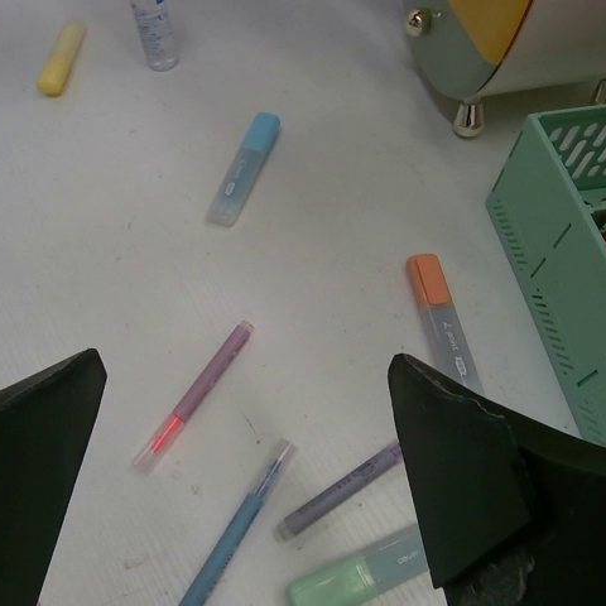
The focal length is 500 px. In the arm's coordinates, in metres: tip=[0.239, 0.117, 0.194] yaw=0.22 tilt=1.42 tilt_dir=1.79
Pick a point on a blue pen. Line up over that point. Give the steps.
Blue pen: at (237, 523)
Spot straight below the gripper: (266, 485)
Gap right in the picture ≈ -0.016 m
Gap up in the picture ≈ -0.022 m
Picture right, in the arm's axes = (cos(yaw), sin(yaw)) = (cos(0.22), sin(0.22)) = (0.976, 0.218)
Picture up, in the arm's axes = (-sin(yaw), cos(yaw)) = (-0.218, 0.976)
Move = gap right · picture right + gap up · picture up = -0.016 · (0.976, 0.218) + (-0.022) · (-0.218, 0.976) = (-0.011, -0.025) m
Target = tip + move = (0.239, 0.117) + (-0.011, -0.025) = (0.228, 0.092) m
Distance to move = √((-0.011)² + (-0.025)²) = 0.027 m
Already lined up (within 0.02 m)? 0.027 ≥ 0.02, so no
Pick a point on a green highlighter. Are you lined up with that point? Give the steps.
Green highlighter: at (360, 575)
Spot straight below the gripper: (266, 485)
Gap right in the picture ≈ 0.051 m
Gap up in the picture ≈ -0.049 m
Picture right, in the arm's axes = (cos(yaw), sin(yaw)) = (cos(0.22), sin(0.22)) = (0.976, 0.218)
Picture up, in the arm's axes = (-sin(yaw), cos(yaw)) = (-0.218, 0.976)
Move = gap right · picture right + gap up · picture up = 0.051 · (0.976, 0.218) + (-0.049) · (-0.218, 0.976) = (0.060, -0.037) m
Target = tip + move = (0.239, 0.117) + (0.060, -0.037) = (0.299, 0.080) m
Distance to move = √(0.060² + (-0.037)²) = 0.070 m
Lined up (within 0.02 m)? 0.070 ≥ 0.02, so no
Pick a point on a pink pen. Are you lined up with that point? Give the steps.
Pink pen: at (196, 395)
Spot straight below the gripper: (266, 485)
Gap right in the picture ≈ -0.047 m
Gap up in the picture ≈ 0.057 m
Picture right, in the arm's axes = (cos(yaw), sin(yaw)) = (cos(0.22), sin(0.22)) = (0.976, 0.218)
Picture up, in the arm's axes = (-sin(yaw), cos(yaw)) = (-0.218, 0.976)
Move = gap right · picture right + gap up · picture up = -0.047 · (0.976, 0.218) + 0.057 · (-0.218, 0.976) = (-0.058, 0.045) m
Target = tip + move = (0.239, 0.117) + (-0.058, 0.045) = (0.181, 0.162) m
Distance to move = √((-0.058)² + 0.045²) = 0.073 m
Lined up (within 0.02 m)? 0.073 ≥ 0.02, so no
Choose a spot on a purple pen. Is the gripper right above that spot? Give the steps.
Purple pen: at (347, 487)
Spot straight below the gripper: (266, 485)
Gap right in the picture ≈ 0.049 m
Gap up in the picture ≈ -0.003 m
Picture right, in the arm's axes = (cos(yaw), sin(yaw)) = (cos(0.22), sin(0.22)) = (0.976, 0.218)
Picture up, in the arm's axes = (-sin(yaw), cos(yaw)) = (-0.218, 0.976)
Move = gap right · picture right + gap up · picture up = 0.049 · (0.976, 0.218) + (-0.003) · (-0.218, 0.976) = (0.048, 0.008) m
Target = tip + move = (0.239, 0.117) + (0.048, 0.008) = (0.287, 0.125) m
Distance to move = √(0.048² + 0.008²) = 0.049 m
Lined up (within 0.02 m)? 0.049 ≥ 0.02, so no
